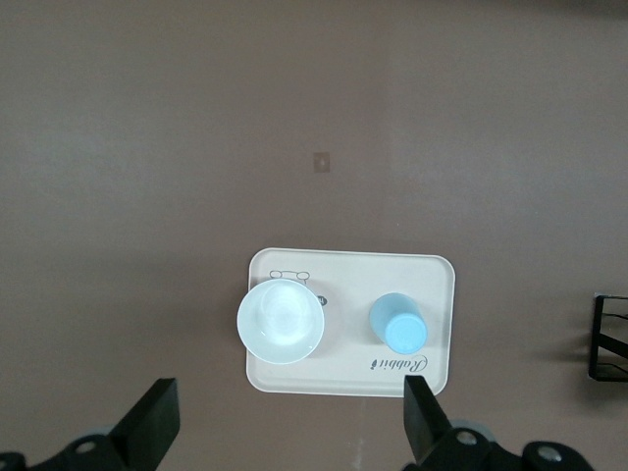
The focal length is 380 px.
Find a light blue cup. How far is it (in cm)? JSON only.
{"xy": [397, 323], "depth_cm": 49.4}
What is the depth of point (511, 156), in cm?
56.1
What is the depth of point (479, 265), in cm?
57.4
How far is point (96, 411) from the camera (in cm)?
58.9
